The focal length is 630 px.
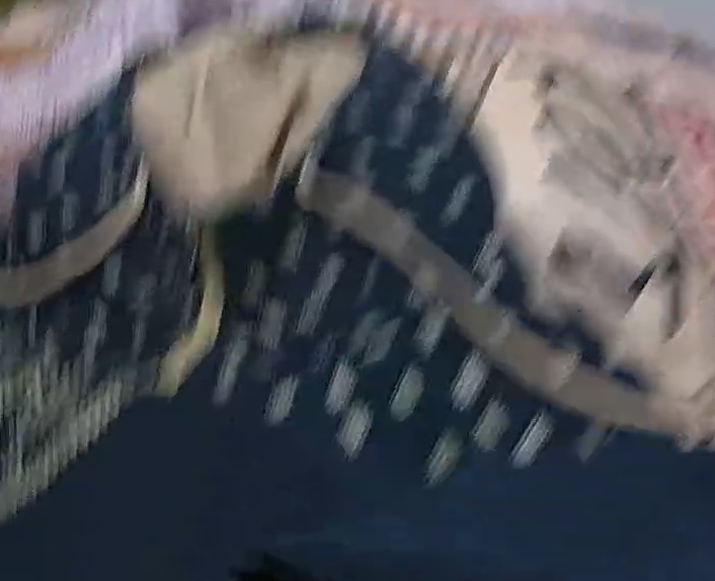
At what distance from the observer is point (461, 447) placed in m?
0.204

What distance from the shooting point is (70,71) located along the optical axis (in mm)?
475

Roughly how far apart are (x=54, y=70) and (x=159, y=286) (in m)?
0.313

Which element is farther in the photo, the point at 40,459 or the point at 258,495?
the point at 40,459

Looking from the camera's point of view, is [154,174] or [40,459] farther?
[154,174]

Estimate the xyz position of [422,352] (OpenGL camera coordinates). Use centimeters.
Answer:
(2.4, -2.2, -22.8)

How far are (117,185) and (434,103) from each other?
0.167m

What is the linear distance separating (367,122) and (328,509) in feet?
0.585

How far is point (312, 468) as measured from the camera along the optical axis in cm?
20.6

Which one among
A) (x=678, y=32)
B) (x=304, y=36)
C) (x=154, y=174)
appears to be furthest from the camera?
(x=678, y=32)

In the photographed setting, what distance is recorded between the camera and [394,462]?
8.07 inches

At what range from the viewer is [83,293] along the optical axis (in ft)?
0.950

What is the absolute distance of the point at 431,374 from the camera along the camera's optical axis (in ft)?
0.728

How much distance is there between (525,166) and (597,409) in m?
0.125

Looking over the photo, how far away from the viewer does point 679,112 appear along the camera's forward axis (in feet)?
1.220

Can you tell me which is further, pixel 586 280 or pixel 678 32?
pixel 678 32

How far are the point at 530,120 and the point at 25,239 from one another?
0.879ft

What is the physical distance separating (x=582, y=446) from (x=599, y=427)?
0.010 meters

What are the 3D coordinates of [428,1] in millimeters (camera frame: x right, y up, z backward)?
(74, 259, -514)

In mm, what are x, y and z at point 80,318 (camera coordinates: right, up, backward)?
(-136, -10, -288)

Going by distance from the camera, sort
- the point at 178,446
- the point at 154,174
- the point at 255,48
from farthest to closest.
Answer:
1. the point at 255,48
2. the point at 154,174
3. the point at 178,446

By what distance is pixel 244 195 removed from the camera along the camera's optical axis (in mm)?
273

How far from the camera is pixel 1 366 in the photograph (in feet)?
0.927
